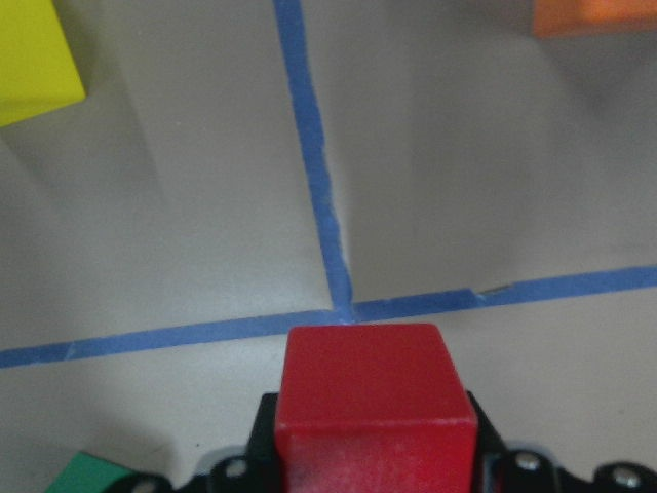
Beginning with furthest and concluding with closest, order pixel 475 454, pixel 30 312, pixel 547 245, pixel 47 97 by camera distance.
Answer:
1. pixel 30 312
2. pixel 547 245
3. pixel 47 97
4. pixel 475 454

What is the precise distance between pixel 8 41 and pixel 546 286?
212 mm

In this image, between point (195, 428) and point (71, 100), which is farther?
point (195, 428)

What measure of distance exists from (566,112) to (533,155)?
1.8 centimetres

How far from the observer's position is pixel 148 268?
21.4 centimetres

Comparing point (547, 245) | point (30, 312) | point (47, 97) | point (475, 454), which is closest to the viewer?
point (475, 454)

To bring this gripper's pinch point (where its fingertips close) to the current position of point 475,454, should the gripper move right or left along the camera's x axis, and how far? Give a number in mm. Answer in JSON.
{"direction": "right", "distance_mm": 25}

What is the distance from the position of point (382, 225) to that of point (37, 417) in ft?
0.688

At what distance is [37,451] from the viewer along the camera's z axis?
259 millimetres

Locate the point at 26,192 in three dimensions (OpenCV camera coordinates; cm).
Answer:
(-13.4, -2.4, 20.9)

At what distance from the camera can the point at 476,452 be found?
0.399ft

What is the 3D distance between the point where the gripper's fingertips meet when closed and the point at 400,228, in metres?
0.075

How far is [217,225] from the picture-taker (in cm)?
20.3

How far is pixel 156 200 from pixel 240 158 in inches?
1.66

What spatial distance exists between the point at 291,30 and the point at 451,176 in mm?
81

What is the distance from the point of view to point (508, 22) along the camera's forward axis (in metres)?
0.165

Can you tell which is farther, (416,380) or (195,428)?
(195,428)

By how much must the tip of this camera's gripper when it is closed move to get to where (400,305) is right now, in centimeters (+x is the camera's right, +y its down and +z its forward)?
(1.8, -3.2, 4.5)

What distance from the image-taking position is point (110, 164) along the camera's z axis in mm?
200

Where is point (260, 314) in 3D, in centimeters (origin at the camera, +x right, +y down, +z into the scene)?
(-3.2, 3.1, 21.5)

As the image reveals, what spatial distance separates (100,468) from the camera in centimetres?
24.8

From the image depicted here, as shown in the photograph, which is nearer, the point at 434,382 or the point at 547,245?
the point at 434,382

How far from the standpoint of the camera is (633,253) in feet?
0.611

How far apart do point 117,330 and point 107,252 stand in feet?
0.130

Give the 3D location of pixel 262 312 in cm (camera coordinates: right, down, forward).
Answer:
(-3.1, 3.0, 21.4)

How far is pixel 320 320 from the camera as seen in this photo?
0.212 metres

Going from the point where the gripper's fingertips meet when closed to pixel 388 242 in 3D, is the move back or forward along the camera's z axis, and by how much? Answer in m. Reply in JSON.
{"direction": "forward", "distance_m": 0.037}
